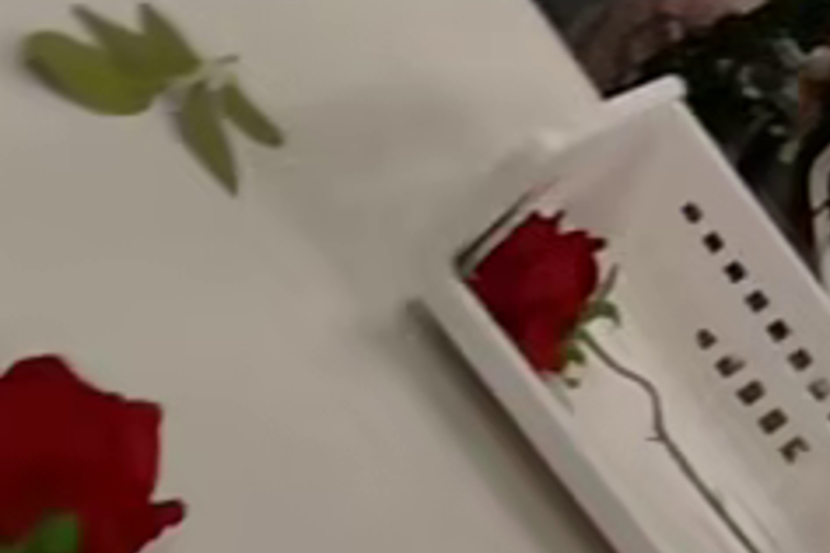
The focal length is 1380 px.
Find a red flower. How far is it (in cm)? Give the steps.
Pixel: (541, 281)
Endpoints: (509, 337), (564, 227)
Span in the image = sqrt((564 - 509)**2 + (337 - 227)**2) = 123 px
Actual span ~ 7.0 cm
Distance from the camera = focal length * actual span / span in the image = 1380 * 7.0 / 123 = 78.5 cm
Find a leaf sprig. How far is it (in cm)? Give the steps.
Pixel: (103, 71)
Endpoints: (86, 39), (275, 146)
Span in the image = sqrt((275 - 86)**2 + (146 - 39)**2) = 217 px
Actual span ~ 11.0 cm
Distance from the camera = focal length * actual span / span in the image = 1380 * 11.0 / 217 = 70.0 cm
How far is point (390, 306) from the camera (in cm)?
73.3
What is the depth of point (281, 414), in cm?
61.6
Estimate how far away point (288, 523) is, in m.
0.581
